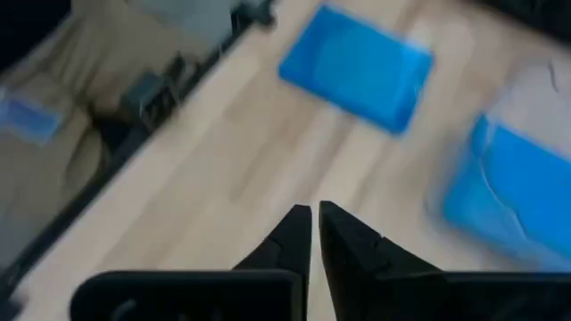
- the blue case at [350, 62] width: 167 mm.
